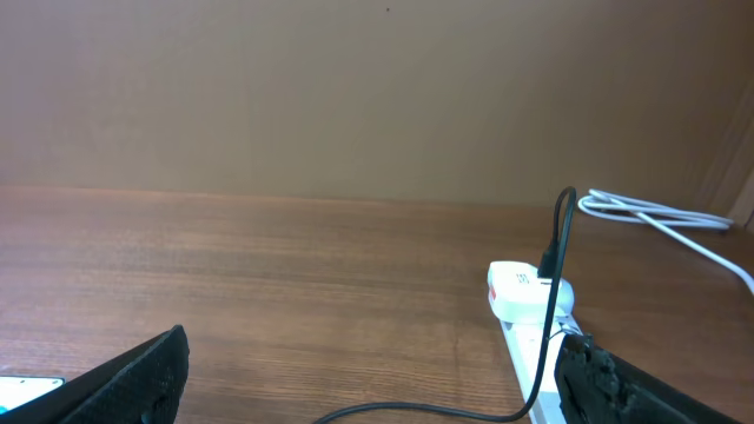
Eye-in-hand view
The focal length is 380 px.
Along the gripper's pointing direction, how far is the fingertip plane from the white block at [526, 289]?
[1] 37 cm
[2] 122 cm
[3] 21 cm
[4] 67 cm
[3] 21 cm

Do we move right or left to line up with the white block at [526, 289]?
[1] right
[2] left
[1] right

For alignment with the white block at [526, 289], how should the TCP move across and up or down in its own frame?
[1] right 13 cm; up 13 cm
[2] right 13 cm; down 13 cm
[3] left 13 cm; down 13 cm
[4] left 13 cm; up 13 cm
[2] right 13 cm; down 13 cm

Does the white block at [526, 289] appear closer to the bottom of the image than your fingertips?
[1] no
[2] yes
[1] no

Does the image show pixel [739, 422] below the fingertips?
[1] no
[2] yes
[2] yes

